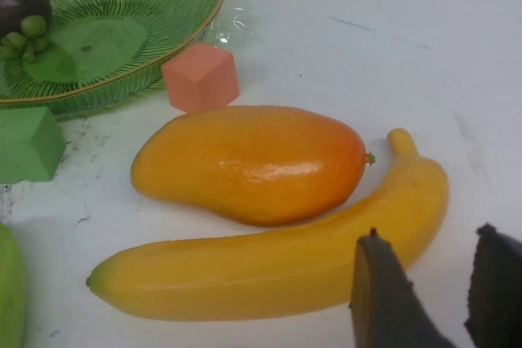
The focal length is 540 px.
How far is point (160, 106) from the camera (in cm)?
38.8
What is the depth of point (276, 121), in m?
0.276
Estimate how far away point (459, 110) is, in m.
0.331
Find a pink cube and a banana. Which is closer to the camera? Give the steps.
Pink cube: pixel (198, 72), depth ≈ 34.9 cm
Banana: pixel (274, 273), depth ≈ 22.6 cm
Comparison: 22.6 < 34.9
Answer: banana
